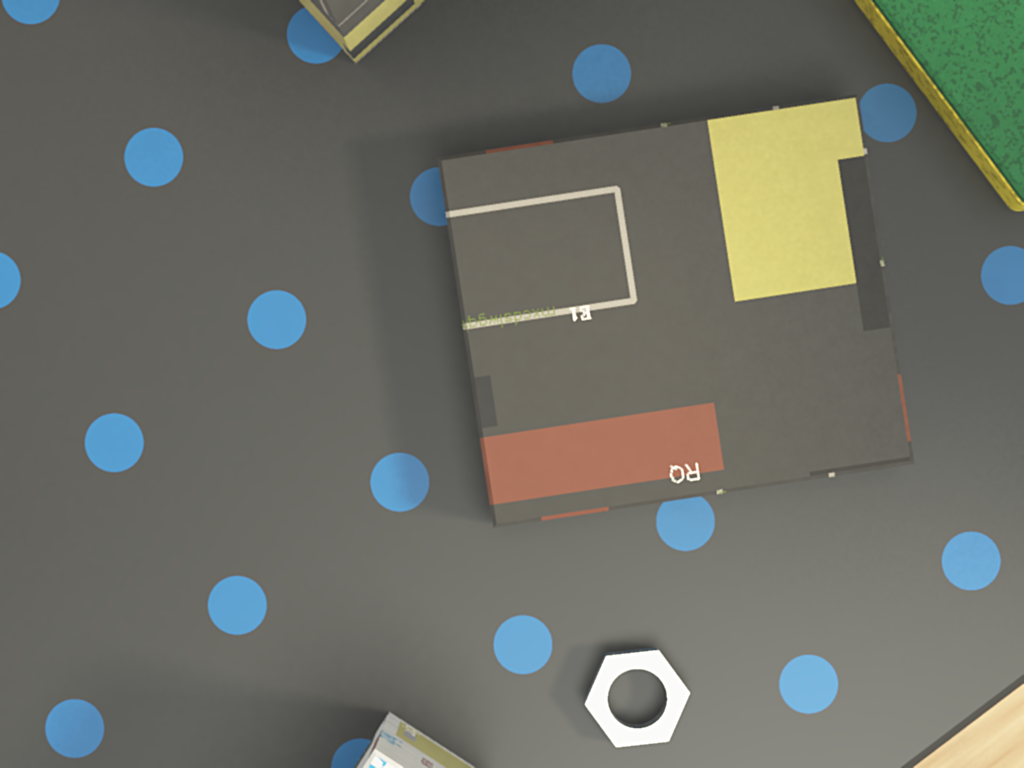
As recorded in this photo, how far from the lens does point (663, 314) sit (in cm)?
73.5

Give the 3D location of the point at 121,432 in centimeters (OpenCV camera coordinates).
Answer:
(-8.4, 1.0, 76.2)

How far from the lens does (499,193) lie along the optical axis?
0.735 metres

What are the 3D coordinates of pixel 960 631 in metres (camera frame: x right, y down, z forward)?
(0.096, 0.053, 0.762)

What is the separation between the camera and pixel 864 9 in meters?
0.756

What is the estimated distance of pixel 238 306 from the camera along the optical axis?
762 millimetres

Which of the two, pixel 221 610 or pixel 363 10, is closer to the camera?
pixel 363 10

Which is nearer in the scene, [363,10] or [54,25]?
[363,10]

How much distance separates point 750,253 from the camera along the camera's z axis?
2.413 ft

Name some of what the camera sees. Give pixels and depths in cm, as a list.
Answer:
- nut (648,729): 75.2 cm

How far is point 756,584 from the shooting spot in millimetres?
762

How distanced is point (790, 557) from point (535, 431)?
67 millimetres

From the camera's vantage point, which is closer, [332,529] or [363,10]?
[363,10]

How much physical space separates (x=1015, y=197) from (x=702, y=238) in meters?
0.067

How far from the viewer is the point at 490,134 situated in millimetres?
762

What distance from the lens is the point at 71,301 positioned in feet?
2.501

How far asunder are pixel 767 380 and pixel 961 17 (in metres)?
0.085

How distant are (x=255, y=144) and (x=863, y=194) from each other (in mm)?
131
